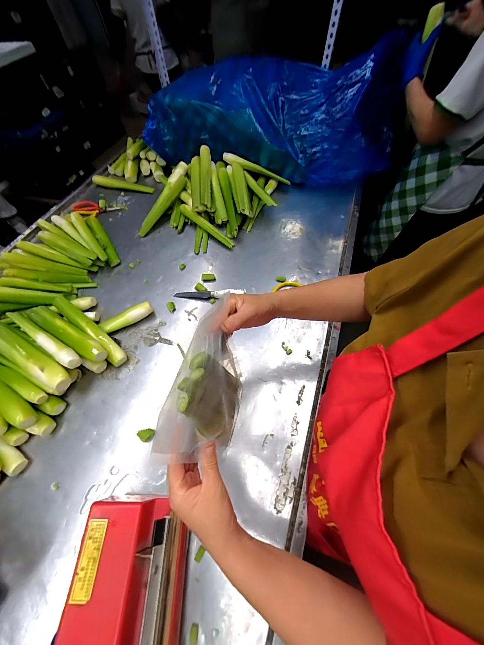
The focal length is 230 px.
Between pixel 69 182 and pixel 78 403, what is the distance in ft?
6.564

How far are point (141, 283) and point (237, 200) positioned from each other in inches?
16.86

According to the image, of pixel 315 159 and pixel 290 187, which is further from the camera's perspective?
pixel 290 187

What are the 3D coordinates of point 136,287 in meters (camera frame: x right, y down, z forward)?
(-0.324, -0.108, 0.721)

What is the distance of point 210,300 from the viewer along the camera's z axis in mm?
671

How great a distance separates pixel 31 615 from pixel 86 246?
82.3 centimetres

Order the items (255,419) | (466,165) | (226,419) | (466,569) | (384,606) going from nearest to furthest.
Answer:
(466,569), (384,606), (226,419), (255,419), (466,165)

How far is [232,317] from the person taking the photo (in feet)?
1.164

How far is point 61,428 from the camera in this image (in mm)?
526

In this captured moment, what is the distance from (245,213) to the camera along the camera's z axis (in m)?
0.773

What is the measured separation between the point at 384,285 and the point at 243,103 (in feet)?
2.697

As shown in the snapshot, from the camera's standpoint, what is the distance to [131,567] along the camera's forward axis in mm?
337

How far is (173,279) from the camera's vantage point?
0.732 meters

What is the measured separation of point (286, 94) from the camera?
0.752 meters

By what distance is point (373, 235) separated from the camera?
0.984m

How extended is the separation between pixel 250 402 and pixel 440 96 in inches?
34.20

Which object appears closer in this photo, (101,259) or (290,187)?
(101,259)

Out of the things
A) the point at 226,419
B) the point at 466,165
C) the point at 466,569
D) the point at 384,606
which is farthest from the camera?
the point at 466,165

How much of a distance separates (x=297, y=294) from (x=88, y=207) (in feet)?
3.027

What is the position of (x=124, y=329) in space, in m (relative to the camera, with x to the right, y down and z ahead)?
(-0.322, 0.019, 0.642)

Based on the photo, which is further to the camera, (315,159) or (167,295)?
(315,159)

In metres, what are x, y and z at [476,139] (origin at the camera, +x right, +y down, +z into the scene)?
(0.621, -0.484, 0.621)

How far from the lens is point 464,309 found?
7.46 inches
